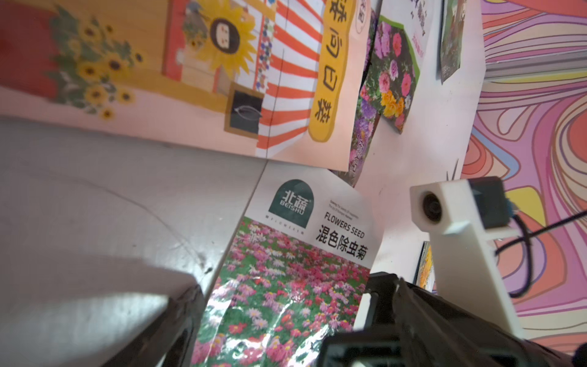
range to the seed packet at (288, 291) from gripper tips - 4 centimetres
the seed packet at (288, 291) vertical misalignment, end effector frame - down: 3 centimetres
